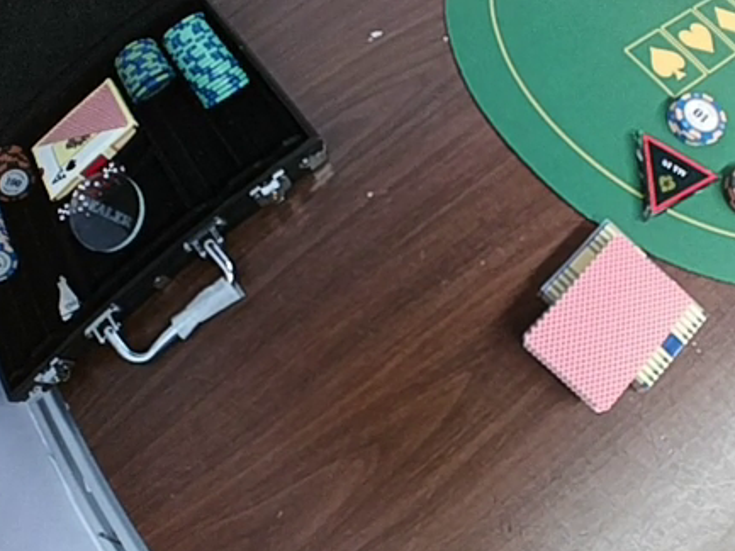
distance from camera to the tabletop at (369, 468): 34.3 centimetres.
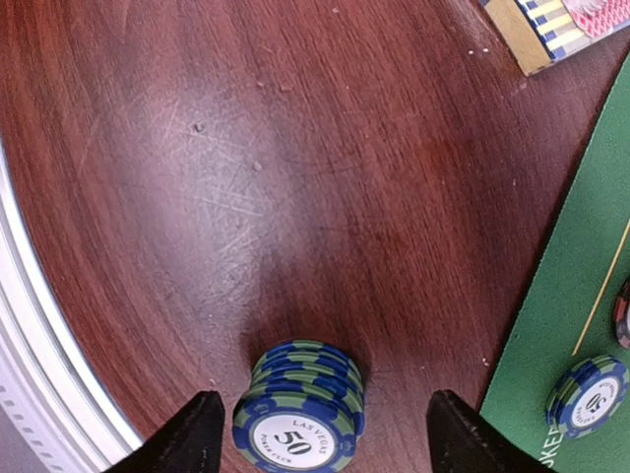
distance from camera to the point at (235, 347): 11.2 centimetres.
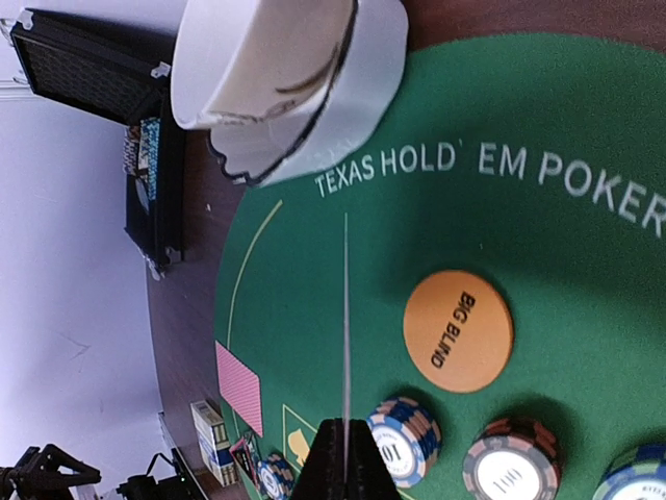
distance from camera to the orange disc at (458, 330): 12.7 centimetres.
